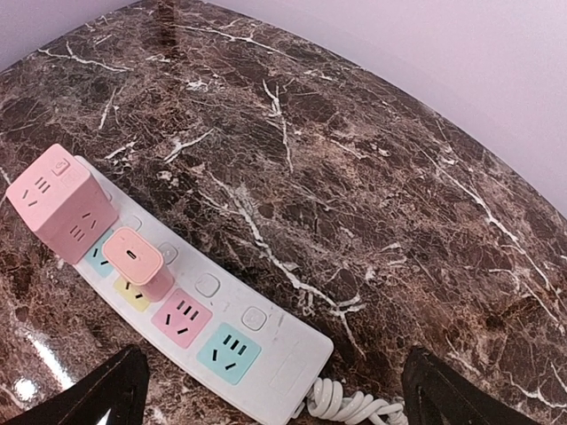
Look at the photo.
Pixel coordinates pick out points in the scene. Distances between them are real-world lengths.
| Distance (the spot at (463, 108), the spot at (474, 64)) | 8.1 centimetres |
| the spot at (238, 88) minus the spot at (522, 301) depth | 10.8 centimetres |
| the spot at (462, 235) depth | 31.3 centimetres |
| farther one between the spot at (291, 291) and the spot at (463, 108) | The spot at (463, 108) |
| distance camera to the spot at (40, 398) | 16.2 centimetres |
| the spot at (522, 301) to the spot at (40, 398) straight line | 50.5 centimetres |
| 3D distance between the spot at (238, 88) and the spot at (462, 235) | 34.1 centimetres |
